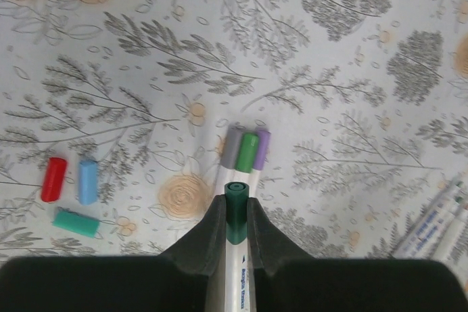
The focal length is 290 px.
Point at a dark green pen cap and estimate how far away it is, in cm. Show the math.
Position in the image: (237, 189)
Edge pixels: (236, 182), (236, 243)
Apparent size = 243 − 182 = 61 px
Physical size ≈ 3.1 cm
Distance = focal length × physical size ÷ apparent size = 290 × 3.1 ÷ 61 = 14.7 cm
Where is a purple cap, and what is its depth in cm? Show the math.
Position in the image: (262, 133)
Edge pixels: (260, 170), (263, 130)
Apparent size = √((263 − 260)² + (170 − 130)²) = 40 px
Physical size ≈ 3.2 cm
Distance = focal length × physical size ÷ apparent size = 290 × 3.2 ÷ 40 = 23.2 cm
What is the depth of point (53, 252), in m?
0.225
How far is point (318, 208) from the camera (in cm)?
27.4
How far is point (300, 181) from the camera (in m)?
0.260
